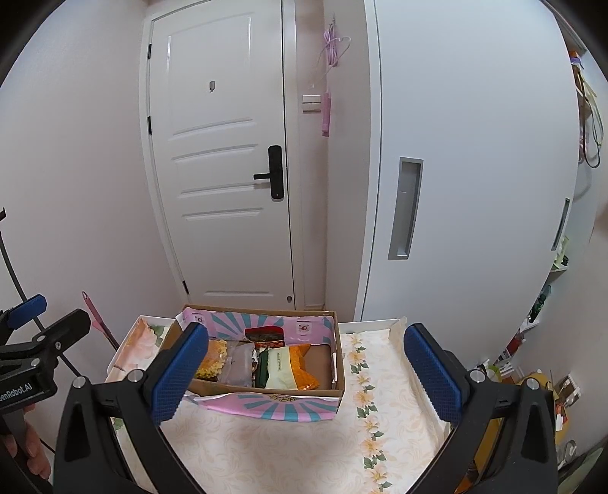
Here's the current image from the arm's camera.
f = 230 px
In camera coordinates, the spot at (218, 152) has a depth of 104 cm.
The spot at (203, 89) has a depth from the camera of 85 cm.
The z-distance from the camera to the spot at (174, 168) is 106 cm.
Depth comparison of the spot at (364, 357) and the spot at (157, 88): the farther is the spot at (157, 88).
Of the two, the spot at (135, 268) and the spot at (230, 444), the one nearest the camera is the spot at (230, 444).
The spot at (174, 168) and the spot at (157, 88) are 50 cm apart.
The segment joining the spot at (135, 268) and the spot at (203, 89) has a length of 99 cm.
